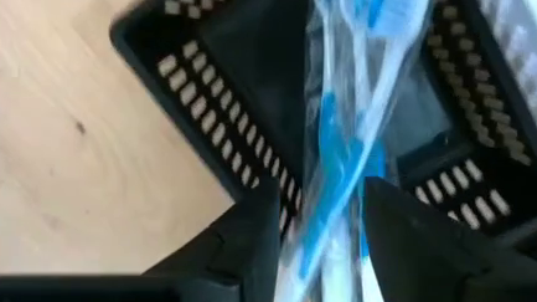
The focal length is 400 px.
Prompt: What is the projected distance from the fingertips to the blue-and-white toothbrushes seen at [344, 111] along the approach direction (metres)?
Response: 0.055 metres

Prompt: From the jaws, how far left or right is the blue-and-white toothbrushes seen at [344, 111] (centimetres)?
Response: right 1.4 centimetres

